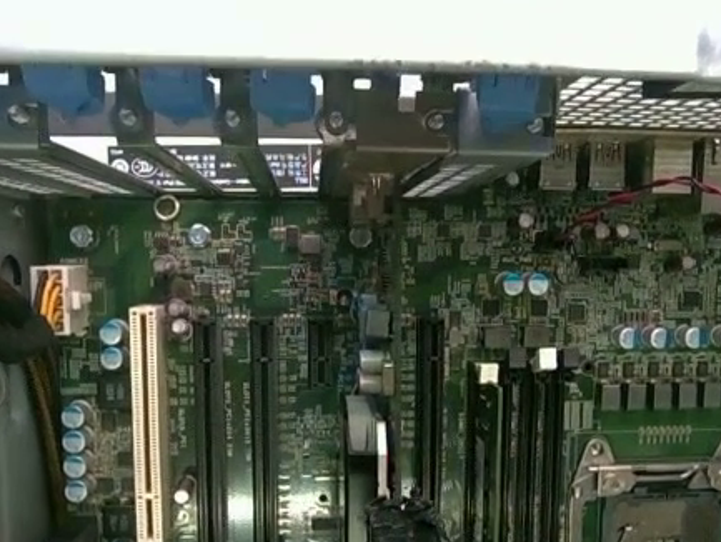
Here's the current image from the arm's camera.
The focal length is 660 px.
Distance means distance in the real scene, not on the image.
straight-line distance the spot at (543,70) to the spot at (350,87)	0.047 m.
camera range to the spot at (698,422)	0.253 m.
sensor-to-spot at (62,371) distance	0.236 m.
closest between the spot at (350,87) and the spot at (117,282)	The spot at (350,87).
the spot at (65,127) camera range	0.133 m.
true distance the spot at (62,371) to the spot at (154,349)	0.039 m.
